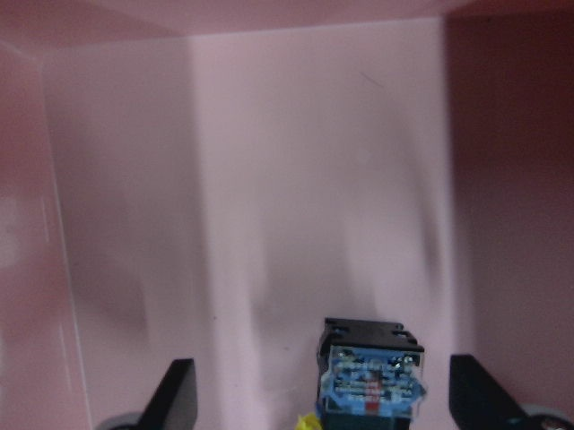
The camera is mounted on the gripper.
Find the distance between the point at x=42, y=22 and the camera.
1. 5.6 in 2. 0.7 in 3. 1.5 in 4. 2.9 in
1

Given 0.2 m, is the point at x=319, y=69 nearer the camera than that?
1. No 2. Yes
2

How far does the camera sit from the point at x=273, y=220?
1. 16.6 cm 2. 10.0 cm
1

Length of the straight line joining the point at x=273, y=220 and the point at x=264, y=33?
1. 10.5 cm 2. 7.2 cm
2

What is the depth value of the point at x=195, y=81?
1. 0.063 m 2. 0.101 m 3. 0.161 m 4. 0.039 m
3

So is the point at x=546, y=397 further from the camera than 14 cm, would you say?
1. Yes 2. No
1

